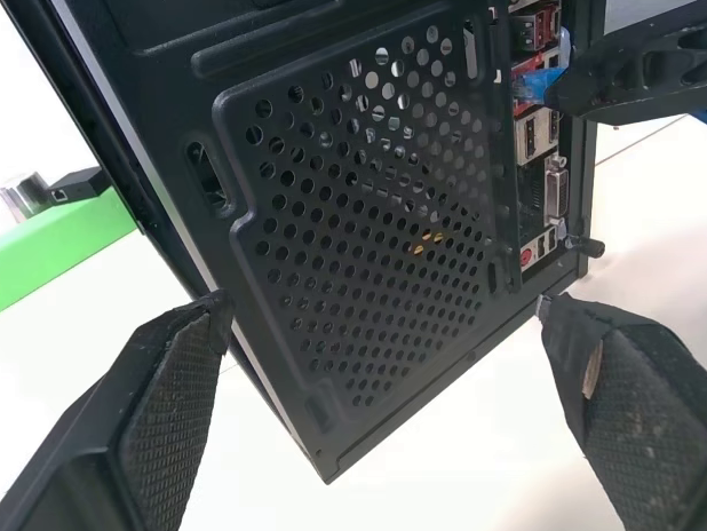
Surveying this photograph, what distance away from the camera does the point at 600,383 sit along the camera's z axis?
0.08m

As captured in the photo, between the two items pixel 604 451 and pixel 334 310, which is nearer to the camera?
pixel 604 451

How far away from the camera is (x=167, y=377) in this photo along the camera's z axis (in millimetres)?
69

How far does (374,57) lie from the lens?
0.14 metres

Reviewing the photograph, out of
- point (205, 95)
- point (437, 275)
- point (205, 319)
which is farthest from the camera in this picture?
point (437, 275)

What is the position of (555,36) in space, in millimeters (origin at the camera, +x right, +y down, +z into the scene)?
(79, -90, 176)

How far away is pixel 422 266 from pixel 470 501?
3.81 inches

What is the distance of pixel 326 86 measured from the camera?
0.13 meters

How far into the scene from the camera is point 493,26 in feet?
0.52

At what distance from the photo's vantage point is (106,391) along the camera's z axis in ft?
0.21

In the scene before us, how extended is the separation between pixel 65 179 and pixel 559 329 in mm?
551

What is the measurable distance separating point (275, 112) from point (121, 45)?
0.132ft

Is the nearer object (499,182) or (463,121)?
(463,121)

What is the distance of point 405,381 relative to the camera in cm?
19.8

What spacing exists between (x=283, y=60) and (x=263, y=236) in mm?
51

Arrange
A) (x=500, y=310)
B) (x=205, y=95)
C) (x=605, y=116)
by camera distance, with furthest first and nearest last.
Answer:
(x=500, y=310), (x=605, y=116), (x=205, y=95)

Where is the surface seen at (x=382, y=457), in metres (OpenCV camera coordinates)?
(0.013, 0.088, 0.204)

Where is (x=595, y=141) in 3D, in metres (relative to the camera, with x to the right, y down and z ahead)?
(0.117, -0.060, 0.218)

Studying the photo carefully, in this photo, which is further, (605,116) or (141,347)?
(605,116)

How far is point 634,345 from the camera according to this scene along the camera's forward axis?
0.227 ft

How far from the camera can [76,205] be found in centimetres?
48.0
